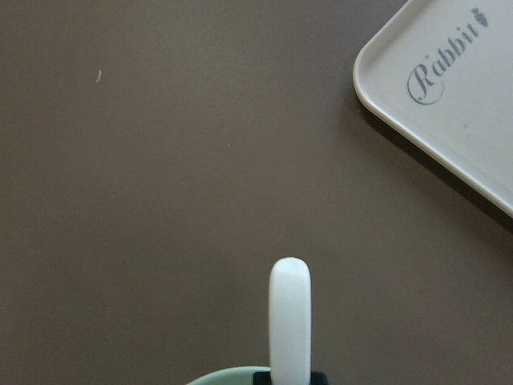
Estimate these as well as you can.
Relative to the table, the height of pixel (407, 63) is 0.0 centimeters.
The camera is 25.4 centimeters above the table.
